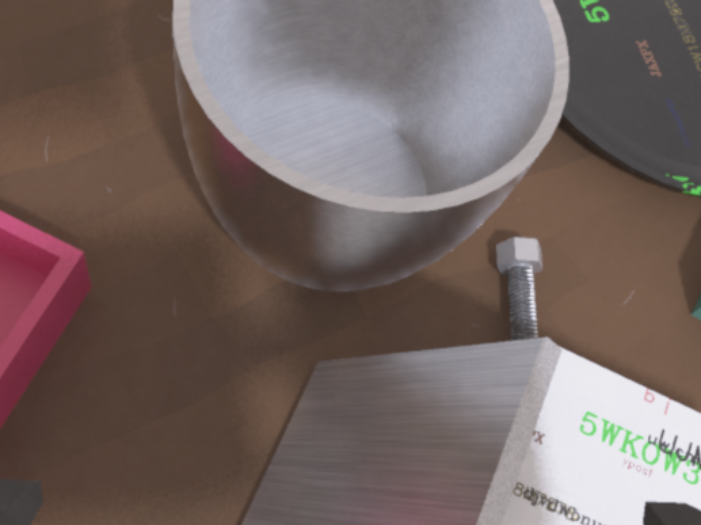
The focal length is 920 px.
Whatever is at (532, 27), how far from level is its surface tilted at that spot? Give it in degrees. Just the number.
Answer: 90
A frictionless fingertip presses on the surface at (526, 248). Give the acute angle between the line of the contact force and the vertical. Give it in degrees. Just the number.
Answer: 0
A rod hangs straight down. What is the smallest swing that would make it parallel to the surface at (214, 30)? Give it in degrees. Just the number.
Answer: 6
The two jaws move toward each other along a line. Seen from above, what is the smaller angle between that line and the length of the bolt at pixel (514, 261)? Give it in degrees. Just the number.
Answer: 87
